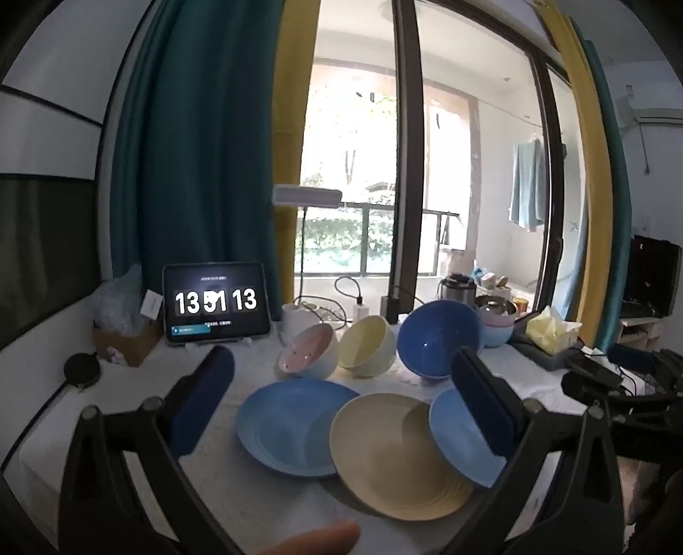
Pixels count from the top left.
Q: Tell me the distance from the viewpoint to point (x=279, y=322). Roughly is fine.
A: 65 centimetres.
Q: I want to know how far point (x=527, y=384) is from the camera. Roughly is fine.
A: 39 centimetres.
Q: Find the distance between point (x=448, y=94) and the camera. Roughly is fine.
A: 196 centimetres.
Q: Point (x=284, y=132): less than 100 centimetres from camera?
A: Yes.
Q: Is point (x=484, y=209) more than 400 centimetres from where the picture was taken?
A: No.
